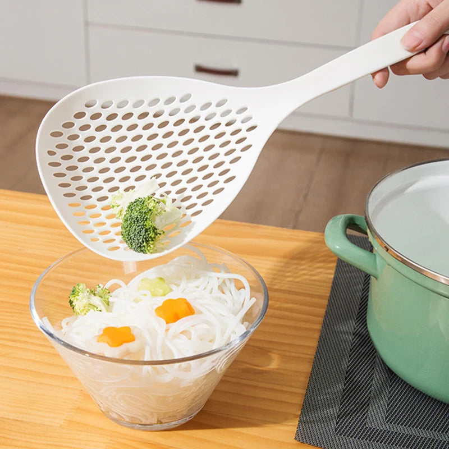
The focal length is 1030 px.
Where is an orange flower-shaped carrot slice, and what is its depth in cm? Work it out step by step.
Position in the image: (174, 310)
Edges: (156, 312), (192, 307)
Size in pixels = √((192 − 156)² + (312 − 307)²) = 36 px
True size ≈ 2.7 cm
Distance = focal length × true size ÷ size in pixels = 1030 × 2.7 ÷ 36 = 77.2 cm
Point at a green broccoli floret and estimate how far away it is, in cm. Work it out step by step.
Position in the image: (144, 216)
Edges: (140, 186), (149, 252)
Size in pixels = √((149 − 140)² + (252 − 186)²) = 67 px
True size ≈ 5.1 cm
Distance = focal length × true size ÷ size in pixels = 1030 × 5.1 ÷ 67 = 78.4 cm
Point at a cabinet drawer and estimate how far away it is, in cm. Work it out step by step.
Position in the image: (208, 54)
Edges: (91, 45), (347, 88)
Size in pixels = √((347 − 91)² + (88 − 45)²) = 260 px
True size ≈ 57.1 cm
Distance = focal length × true size ÷ size in pixels = 1030 × 57.1 ÷ 260 = 226.2 cm
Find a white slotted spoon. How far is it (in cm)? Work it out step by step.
Position in the image: (173, 141)
Edges: (47, 189), (412, 54)
Size in pixels = √((412 − 47)² + (189 − 54)²) = 389 px
True size ≈ 31.4 cm
Distance = focal length × true size ÷ size in pixels = 1030 × 31.4 ÷ 389 = 83.1 cm
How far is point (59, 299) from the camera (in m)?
0.781
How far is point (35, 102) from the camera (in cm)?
249.1
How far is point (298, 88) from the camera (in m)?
0.837
